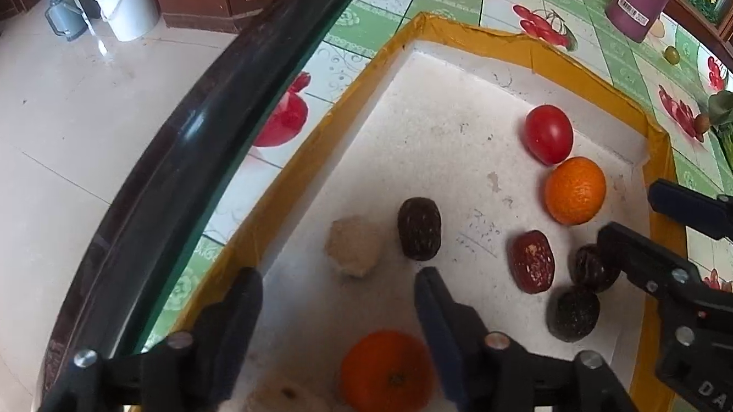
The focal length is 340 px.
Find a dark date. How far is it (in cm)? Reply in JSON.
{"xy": [420, 229], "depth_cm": 13.5}
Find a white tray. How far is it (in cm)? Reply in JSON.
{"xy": [452, 117], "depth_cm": 18.0}
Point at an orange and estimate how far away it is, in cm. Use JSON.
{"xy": [386, 375], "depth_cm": 9.8}
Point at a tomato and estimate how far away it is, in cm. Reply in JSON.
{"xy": [549, 134], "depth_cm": 15.0}
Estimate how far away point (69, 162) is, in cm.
103.1
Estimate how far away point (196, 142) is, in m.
0.16
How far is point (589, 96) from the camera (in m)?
0.16
